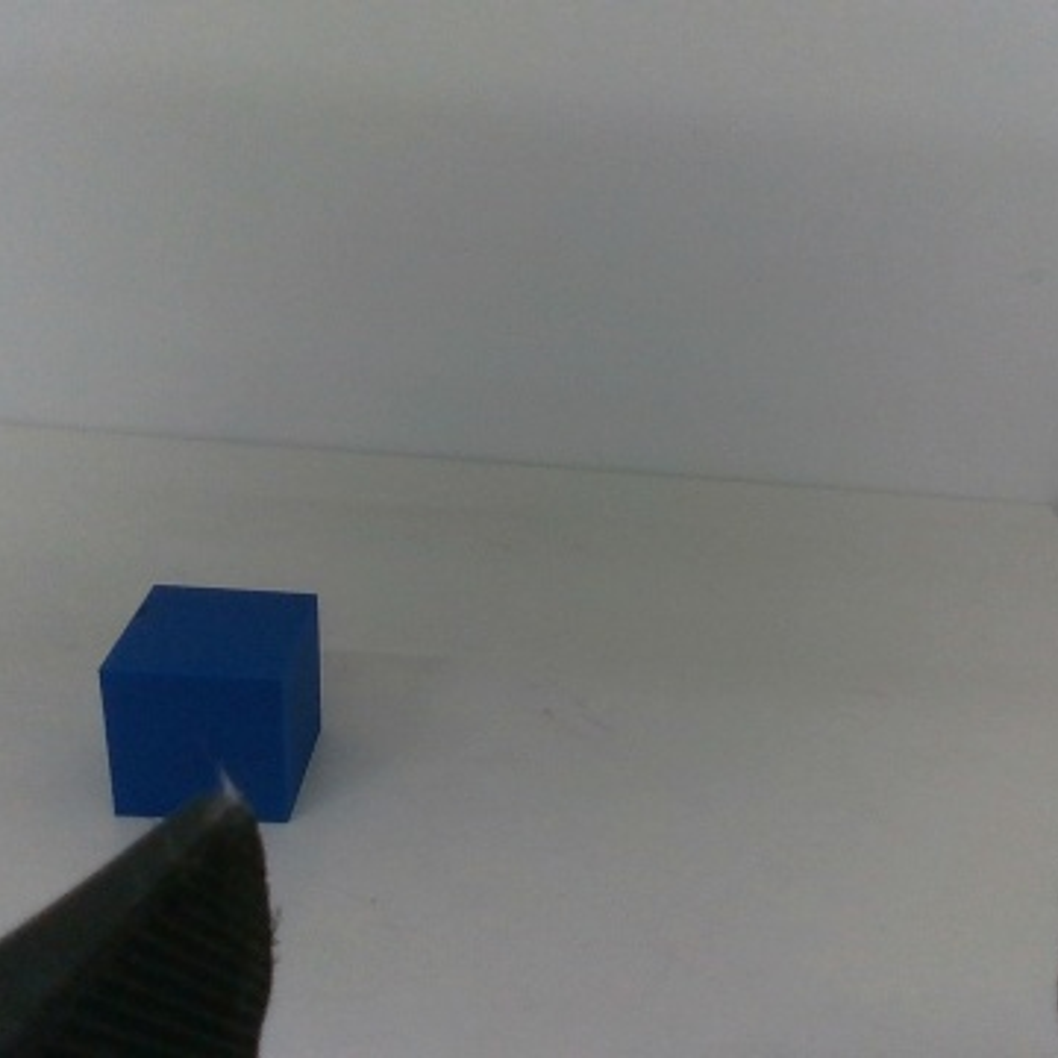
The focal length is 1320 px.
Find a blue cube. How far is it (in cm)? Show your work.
Location: (210, 700)
Edges: (100, 698), (320, 707)
Span in the image = √((320 - 100)² + (707 - 698)²) = 220 px
Actual span ≈ 6.5 cm
Distance = focal length · actual span / span in the image = 1320 · 6.5 / 220 = 39.0 cm
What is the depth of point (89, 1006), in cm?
8.1
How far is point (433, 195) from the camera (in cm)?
60.4
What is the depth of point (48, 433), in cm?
65.2
